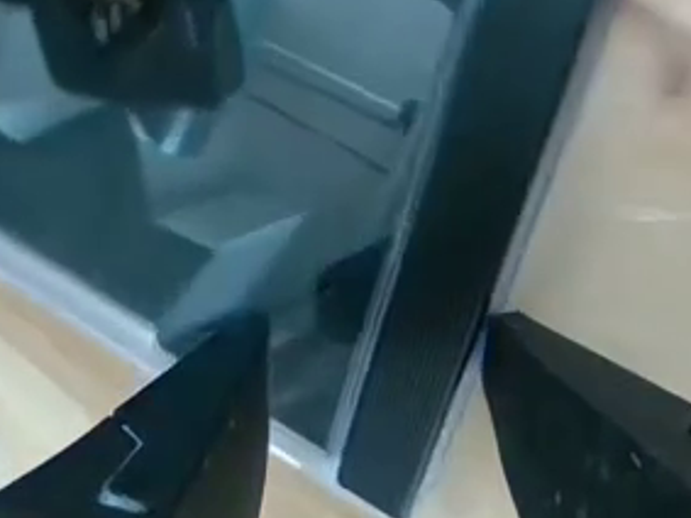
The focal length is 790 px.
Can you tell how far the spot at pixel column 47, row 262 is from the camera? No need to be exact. About 0.14 meters.
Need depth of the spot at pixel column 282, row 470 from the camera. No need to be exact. I'd say 0.13 meters.
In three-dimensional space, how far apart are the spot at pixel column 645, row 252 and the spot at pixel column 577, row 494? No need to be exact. 0.03 meters
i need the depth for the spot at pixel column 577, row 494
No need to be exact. Approximately 0.08 meters.
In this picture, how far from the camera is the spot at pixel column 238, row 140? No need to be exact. 0.11 meters, roughly.
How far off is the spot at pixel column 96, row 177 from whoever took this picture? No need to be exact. 0.13 meters or so.
